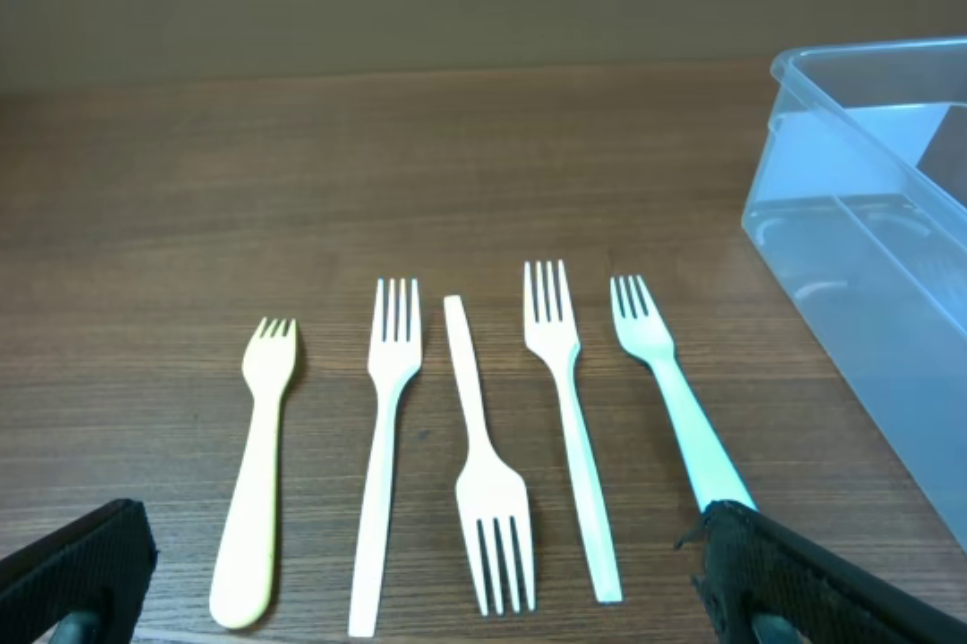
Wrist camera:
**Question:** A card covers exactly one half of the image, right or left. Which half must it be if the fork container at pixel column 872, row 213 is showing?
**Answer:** Left

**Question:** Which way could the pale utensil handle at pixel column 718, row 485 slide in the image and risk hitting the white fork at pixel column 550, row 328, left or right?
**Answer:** Left

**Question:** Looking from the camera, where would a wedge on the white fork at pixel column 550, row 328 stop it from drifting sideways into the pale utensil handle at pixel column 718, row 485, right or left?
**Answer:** Right

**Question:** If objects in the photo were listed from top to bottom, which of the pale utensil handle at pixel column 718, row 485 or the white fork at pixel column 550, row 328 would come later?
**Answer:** The pale utensil handle

